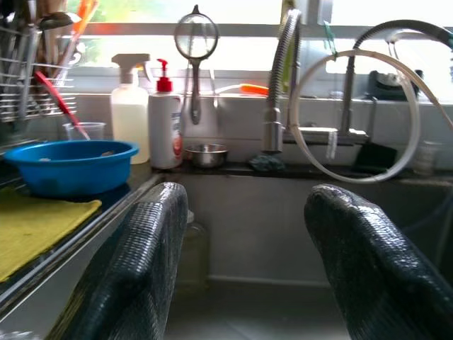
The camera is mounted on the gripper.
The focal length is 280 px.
More than 3 centimetres wide: is that true of the small steel bowl?
yes
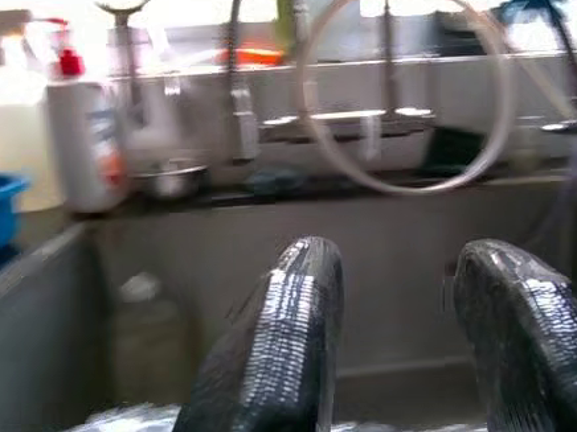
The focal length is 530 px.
More than 14 centimetres wide: is that true of the small bowl located at (176, 179)?
no
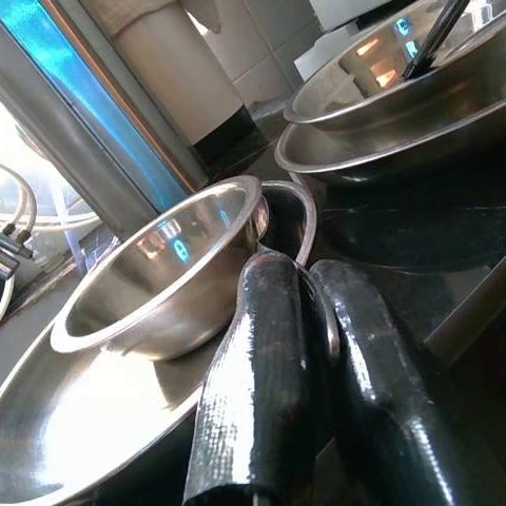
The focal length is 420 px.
More than 4 centimetres wide: is that true of the steel bowl located at (139, 287)?
yes
